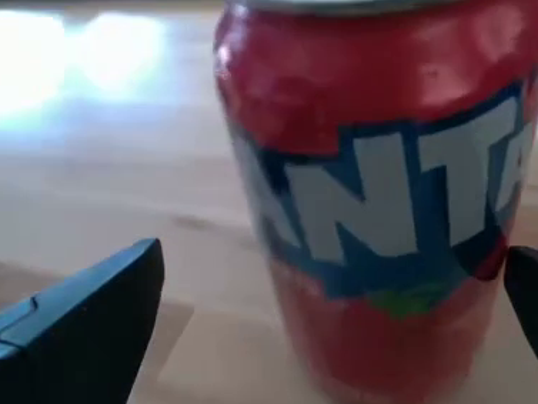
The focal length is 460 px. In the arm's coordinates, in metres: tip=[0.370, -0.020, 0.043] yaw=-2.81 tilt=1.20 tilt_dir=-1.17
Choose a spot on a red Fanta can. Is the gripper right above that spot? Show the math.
Red Fanta can: pixel (383, 47)
Where the gripper would land: (345, 263)
Error right in the image ≈ 0.012 m
Error up in the image ≈ 0.000 m
Image right, in the arm's axes = (cos(yaw), sin(yaw)) = (cos(-2.81), sin(-2.81)) = (-0.946, -0.326)
Image up, in the arm's axes = (-sin(yaw), cos(yaw)) = (0.326, -0.946)
Move = error right * image right + error up * image up = 0.012 * (-0.946, -0.326) + 0.000 * (0.326, -0.946) = (-0.011, -0.004) m
Goal = tip + move = (0.370, -0.020) + (-0.011, -0.004) = (0.359, -0.024) m
Distance to move = sqrt((-0.011)^2 + (-0.004)^2) = 0.012 m
Lined up (within 0.02 m)? 0.012 < 0.02, so yes
